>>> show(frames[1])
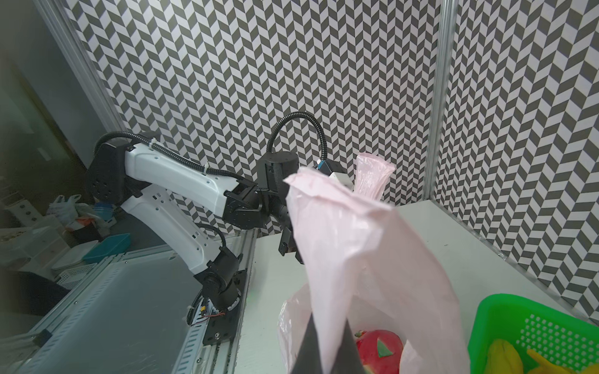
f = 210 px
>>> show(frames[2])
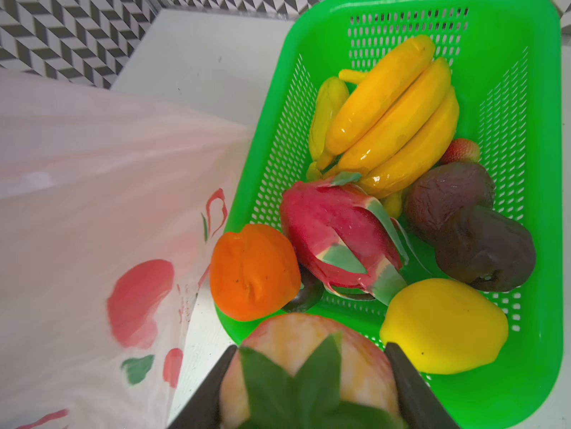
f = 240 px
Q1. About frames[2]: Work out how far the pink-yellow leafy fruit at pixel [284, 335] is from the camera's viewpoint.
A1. approx. 0.072 meters

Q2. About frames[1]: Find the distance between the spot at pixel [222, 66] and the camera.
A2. approx. 0.640 meters

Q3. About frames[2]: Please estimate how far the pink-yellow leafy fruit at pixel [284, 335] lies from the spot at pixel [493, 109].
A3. approx. 0.310 meters

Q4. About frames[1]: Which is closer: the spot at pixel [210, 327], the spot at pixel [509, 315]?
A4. the spot at pixel [509, 315]

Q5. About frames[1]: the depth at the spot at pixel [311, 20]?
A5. approx. 0.603 meters

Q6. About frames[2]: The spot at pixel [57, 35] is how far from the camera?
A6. approx. 0.510 meters

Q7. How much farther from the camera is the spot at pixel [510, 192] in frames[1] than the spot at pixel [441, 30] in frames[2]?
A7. 0.230 meters

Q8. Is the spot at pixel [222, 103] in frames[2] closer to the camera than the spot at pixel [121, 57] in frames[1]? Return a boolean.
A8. true

